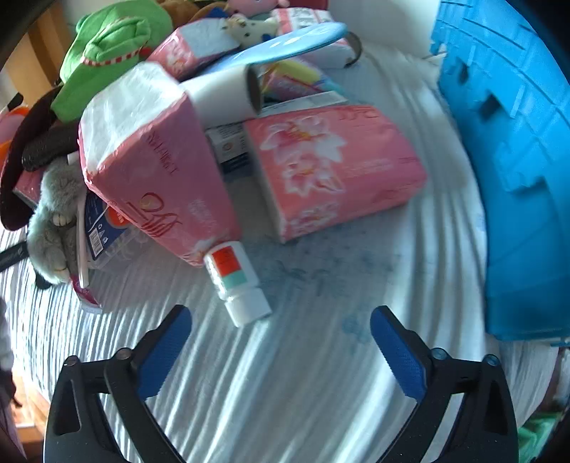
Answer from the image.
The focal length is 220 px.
Q: Does the point at 339,425 appear deeper in the image than the point at 396,345?
A: yep
Q: Range to the point at 396,331 (centimeters)? Reply in plain English.
A: The picture puts the point at 396,331 at a depth of 7.9 cm.
Q: Which is nearer in depth, the point at 142,185 or the point at 381,143? Reply in plain English.
A: Of the point at 381,143 and the point at 142,185, the one nearer the lens is the point at 142,185.
